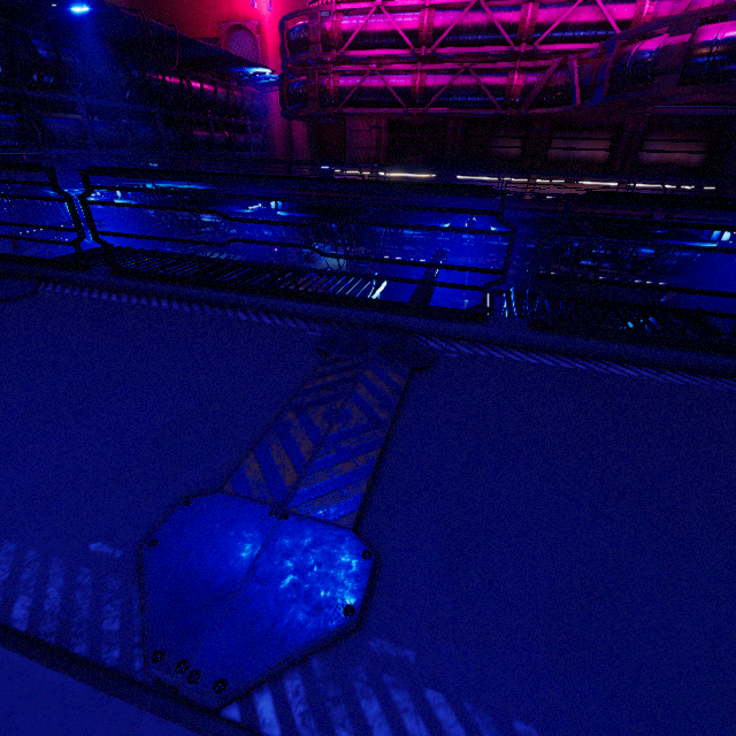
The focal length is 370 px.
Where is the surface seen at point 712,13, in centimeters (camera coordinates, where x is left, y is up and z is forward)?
(-1053, 1085, 1125)

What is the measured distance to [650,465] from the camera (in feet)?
7.60

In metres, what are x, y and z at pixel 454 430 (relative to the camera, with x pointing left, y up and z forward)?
(-0.60, -0.43, 2.55)

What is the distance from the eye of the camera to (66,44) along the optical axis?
1772 centimetres

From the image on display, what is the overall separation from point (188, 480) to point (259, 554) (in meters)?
0.70

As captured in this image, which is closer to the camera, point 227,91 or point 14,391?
point 14,391

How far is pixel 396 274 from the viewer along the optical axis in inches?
1154

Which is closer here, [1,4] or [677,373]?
[677,373]

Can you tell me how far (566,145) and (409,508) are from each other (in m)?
27.8

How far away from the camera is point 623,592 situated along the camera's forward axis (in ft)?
5.34

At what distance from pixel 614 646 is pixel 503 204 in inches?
125

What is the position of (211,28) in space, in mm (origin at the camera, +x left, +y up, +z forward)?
(13130, 28425, 30781)

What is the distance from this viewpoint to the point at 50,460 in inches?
87.0

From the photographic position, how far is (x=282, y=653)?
1.37 meters

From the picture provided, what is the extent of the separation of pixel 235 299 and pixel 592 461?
390 cm

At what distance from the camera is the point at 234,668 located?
4.35ft

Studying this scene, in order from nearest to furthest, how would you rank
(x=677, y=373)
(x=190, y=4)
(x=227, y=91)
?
(x=677, y=373)
(x=227, y=91)
(x=190, y=4)

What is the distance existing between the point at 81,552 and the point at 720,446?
3813 millimetres

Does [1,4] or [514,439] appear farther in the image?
[1,4]

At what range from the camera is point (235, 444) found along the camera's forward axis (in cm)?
238

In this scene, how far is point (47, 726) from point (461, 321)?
3.71 m

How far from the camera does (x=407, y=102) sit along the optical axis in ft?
69.2

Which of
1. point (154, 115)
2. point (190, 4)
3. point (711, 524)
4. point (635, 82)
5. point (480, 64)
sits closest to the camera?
point (711, 524)
